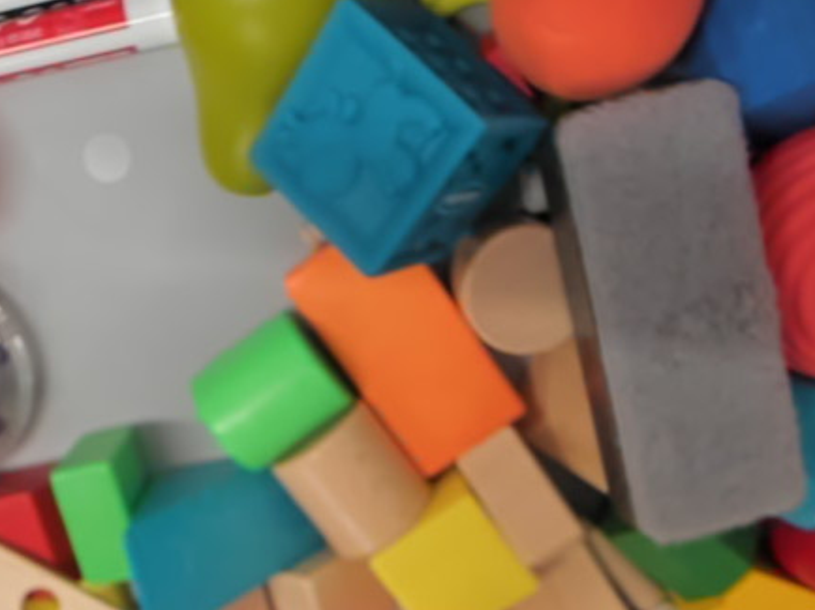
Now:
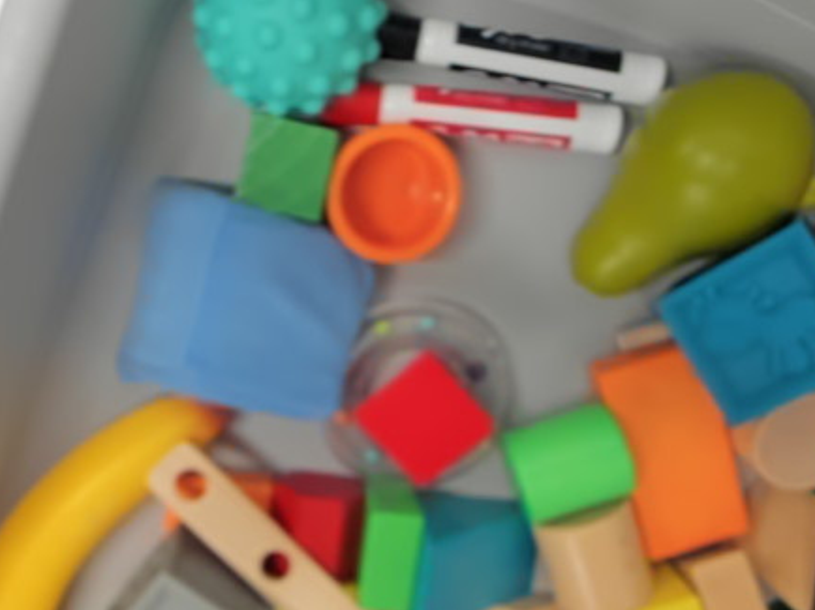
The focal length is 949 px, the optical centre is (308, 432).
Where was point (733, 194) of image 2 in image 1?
[282, 13]
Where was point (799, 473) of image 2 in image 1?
[539, 329]
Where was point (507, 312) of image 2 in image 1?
[170, 240]
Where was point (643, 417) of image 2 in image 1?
[349, 313]
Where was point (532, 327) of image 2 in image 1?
[205, 248]
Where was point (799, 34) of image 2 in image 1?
out of view
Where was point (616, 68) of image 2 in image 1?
out of view
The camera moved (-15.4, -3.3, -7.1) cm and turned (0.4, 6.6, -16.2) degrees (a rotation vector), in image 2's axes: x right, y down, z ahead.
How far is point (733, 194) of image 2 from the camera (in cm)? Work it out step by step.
Same point in image 1: (282, 13)
Lens distortion: small
Corrected for the turn = (282, 13) rotated by (-0.4, -6.6, 16.2) degrees = (291, 14)
Disparity in x = 291 - 733 = -442 px
Pixels from centre = 291 - 308 = -17 px
Depth = (focal length * move right - pixels from centre * move ahead) / disparity = (949 * (-15.4) - (-17) * (-7.1)) / (-442) = (-14614.6 - 120.7) / (-442) = -14735.3 / (-442) = 33.3 cm
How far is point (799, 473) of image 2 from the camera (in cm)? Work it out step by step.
Same point in image 1: (539, 329)
Lens distortion: small
Corrected for the turn = (539, 329) rotated by (-0.4, -6.6, 16.2) degrees = (445, 390)
Disparity in x = 445 - 799 = -354 px
Pixels from centre = 445 - 308 = 137 px
Depth = (focal length * move right - pixels from centre * move ahead) / disparity = (949 * (-15.4) - 137 * (-7.1)) / (-354) = (-14614.6 - (-972.7)) / (-354) = -13641.9 / (-354) = 38.5 cm
